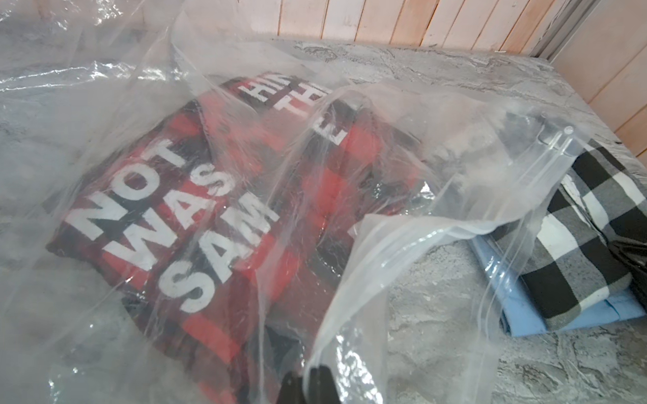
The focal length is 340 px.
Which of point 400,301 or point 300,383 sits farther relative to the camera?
point 400,301

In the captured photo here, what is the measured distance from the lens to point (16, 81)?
1.224 feet

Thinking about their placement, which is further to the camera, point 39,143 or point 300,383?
point 39,143

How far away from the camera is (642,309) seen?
0.35 meters

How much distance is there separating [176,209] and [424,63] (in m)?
0.47

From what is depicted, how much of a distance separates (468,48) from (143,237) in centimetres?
66.3

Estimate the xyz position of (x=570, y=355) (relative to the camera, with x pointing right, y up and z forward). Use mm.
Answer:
(233, -135, 339)

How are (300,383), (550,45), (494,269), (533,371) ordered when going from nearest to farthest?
1. (300,383)
2. (533,371)
3. (494,269)
4. (550,45)

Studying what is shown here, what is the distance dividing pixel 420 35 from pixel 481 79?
0.436 ft

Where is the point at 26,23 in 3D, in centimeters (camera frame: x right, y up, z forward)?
(-39.7, 22.4, 43.1)

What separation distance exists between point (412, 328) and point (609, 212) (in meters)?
0.25

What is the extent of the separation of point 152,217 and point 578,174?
0.45 meters

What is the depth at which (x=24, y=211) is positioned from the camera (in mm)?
295

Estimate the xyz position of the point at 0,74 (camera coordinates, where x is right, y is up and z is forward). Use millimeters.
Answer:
(-375, 139, 374)

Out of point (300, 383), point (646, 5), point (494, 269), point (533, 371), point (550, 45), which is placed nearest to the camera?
point (300, 383)

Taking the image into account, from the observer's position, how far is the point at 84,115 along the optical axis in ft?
1.20

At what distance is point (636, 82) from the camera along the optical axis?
1.903ft

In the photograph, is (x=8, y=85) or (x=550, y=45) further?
(x=550, y=45)

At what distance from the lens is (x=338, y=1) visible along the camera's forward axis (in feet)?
1.77

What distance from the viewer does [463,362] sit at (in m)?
0.31

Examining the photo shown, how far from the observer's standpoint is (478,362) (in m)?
0.31

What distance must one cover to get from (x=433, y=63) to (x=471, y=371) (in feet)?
1.48

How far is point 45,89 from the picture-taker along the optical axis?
0.38 m
